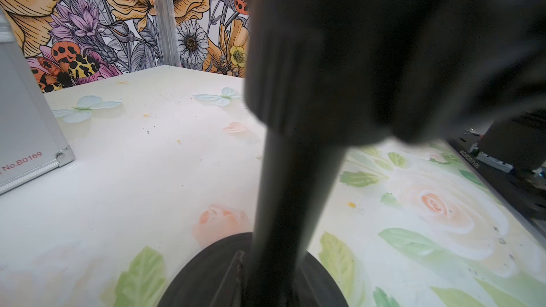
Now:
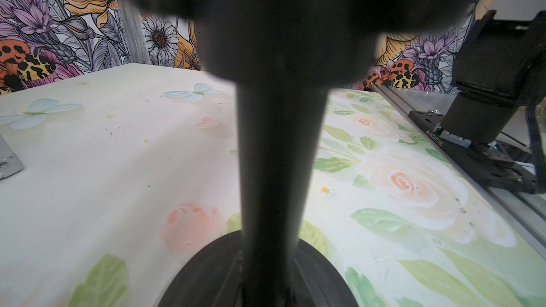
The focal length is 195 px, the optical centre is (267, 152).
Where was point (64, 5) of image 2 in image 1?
[112, 11]
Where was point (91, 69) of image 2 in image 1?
[129, 69]
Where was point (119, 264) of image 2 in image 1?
[157, 258]
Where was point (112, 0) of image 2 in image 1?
[152, 6]
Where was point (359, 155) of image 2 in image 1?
[387, 171]
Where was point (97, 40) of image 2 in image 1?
[135, 42]
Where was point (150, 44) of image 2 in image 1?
[182, 48]
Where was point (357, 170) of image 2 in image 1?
[384, 187]
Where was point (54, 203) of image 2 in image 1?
[100, 194]
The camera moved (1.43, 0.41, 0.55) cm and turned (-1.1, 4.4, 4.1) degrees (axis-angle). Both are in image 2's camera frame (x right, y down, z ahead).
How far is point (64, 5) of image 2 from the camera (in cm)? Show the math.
Same point in image 1: (112, 11)
Lens distortion: small, but non-square pixels can throw off triangulation
Depth ≈ 43.7 cm
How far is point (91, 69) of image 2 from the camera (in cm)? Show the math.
Same point in image 1: (129, 69)
Lens distortion: small
Corrected for the turn = (129, 69) rotated by (1.1, -4.4, -4.1) degrees = (98, 71)
Parallax in x = 98 - 91 = 7 px, too small to triangulate
Depth ≈ 51.2 cm
